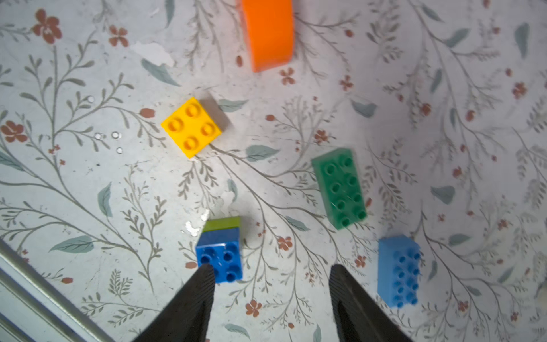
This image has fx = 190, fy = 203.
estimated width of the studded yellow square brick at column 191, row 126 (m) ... 0.032
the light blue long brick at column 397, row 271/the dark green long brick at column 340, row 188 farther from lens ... light blue long brick
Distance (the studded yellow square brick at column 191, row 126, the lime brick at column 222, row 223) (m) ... 0.081
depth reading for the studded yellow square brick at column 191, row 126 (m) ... 0.146
